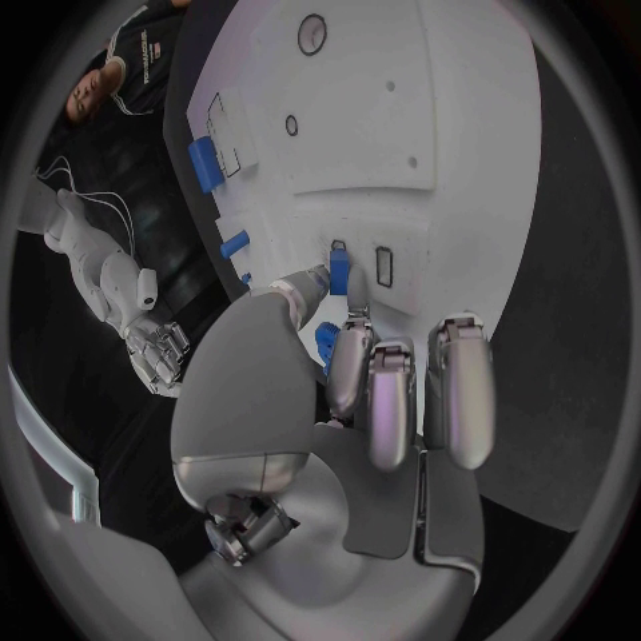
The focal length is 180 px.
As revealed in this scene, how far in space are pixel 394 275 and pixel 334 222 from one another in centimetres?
5.2

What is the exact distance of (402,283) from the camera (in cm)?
11.2

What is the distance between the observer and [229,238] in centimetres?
27.1

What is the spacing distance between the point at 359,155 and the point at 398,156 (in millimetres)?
23

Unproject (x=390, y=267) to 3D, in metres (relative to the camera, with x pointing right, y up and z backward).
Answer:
(0.043, 0.028, -0.112)

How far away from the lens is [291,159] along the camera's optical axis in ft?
0.38

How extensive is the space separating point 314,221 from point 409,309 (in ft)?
0.29

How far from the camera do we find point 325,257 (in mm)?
149

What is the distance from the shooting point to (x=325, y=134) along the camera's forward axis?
0.296 feet

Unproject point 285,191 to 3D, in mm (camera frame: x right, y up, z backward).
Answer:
(-35, 96, -151)

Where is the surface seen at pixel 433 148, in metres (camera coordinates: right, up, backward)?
(0.052, 0.065, -0.062)

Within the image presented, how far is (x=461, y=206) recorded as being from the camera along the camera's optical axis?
0.228 ft

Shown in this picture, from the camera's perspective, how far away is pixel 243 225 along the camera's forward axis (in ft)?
0.71

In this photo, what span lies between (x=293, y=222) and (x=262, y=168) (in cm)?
6.2

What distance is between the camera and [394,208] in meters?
0.10

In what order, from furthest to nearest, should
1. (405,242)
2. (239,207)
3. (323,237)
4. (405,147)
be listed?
1. (239,207)
2. (323,237)
3. (405,242)
4. (405,147)

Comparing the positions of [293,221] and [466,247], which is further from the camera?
[293,221]

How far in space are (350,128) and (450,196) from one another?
0.202 ft

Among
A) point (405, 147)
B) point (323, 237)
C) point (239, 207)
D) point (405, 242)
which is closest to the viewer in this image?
point (405, 147)

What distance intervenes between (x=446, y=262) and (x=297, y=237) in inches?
4.87

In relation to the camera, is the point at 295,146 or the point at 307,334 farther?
the point at 307,334

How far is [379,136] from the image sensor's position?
0.240 ft

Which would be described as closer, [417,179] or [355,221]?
[417,179]
